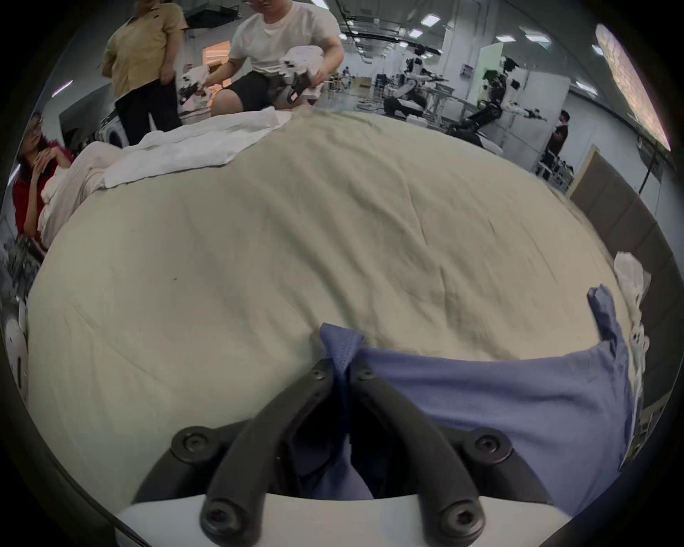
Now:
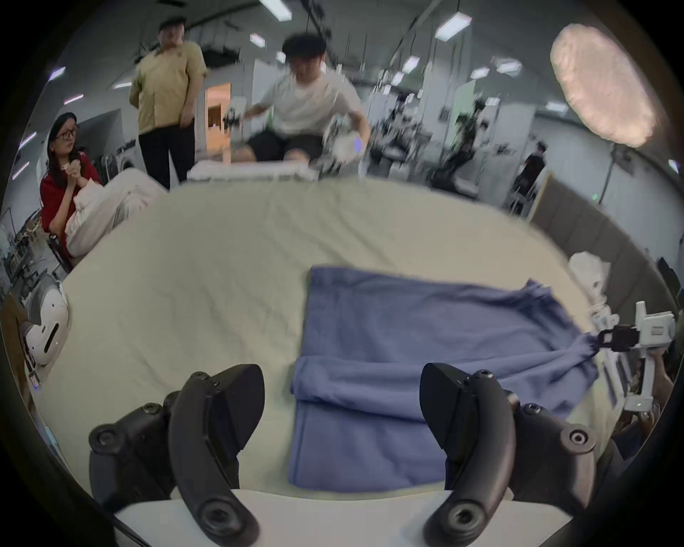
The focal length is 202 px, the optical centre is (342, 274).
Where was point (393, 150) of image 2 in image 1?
[410, 102]
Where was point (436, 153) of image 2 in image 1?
[457, 110]
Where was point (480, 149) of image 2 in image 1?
[508, 110]
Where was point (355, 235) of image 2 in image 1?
[336, 191]
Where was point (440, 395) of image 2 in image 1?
on the gripper
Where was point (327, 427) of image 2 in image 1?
out of view
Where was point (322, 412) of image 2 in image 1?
out of view
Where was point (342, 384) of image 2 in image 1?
out of view
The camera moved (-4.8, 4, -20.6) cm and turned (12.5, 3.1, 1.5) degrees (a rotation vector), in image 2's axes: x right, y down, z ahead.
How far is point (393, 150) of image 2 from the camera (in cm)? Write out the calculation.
Same point in image 1: (410, 102)
Lens distortion: too large to triangulate
Depth by eye ≈ 337.2 cm
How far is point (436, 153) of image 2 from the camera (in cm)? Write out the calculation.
Same point in image 1: (457, 110)
Lens distortion: too large to triangulate
Depth by eye ≈ 334.1 cm
